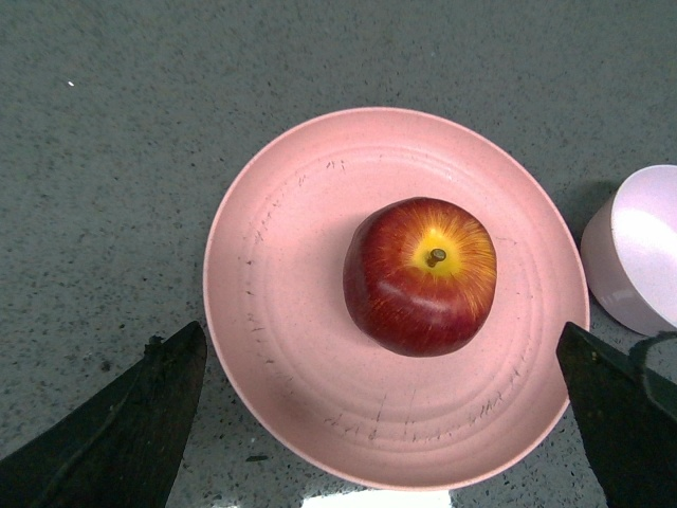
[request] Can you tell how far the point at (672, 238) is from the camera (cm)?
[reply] 31.2
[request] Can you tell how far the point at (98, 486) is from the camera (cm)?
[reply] 6.3
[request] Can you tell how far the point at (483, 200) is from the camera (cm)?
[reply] 28.7
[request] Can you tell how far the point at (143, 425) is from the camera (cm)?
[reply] 7.3
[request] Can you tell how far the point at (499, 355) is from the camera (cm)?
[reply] 25.6
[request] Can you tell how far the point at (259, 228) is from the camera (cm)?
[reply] 25.0
